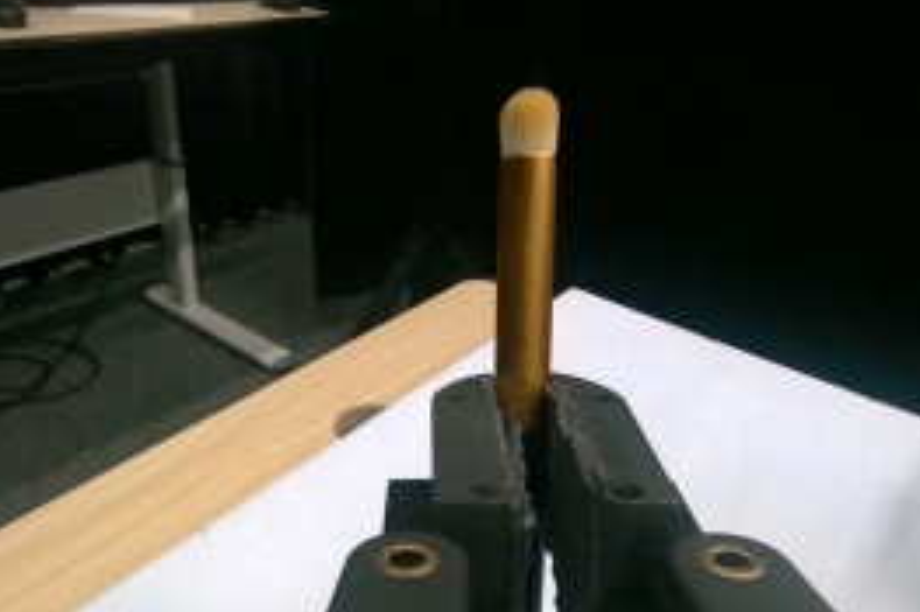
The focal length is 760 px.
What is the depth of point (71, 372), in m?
1.718
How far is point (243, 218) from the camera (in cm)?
250.0
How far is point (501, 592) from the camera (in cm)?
7.8
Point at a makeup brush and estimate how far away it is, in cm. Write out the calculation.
Position in the image: (529, 117)
Edges: (519, 421), (530, 89)
Apparent size = √((530 − 519)² + (421 − 89)²) = 332 px
True size ≈ 4.0 cm
Depth = focal length × true size / apparent size = 760 × 4.0 / 332 = 9.2 cm
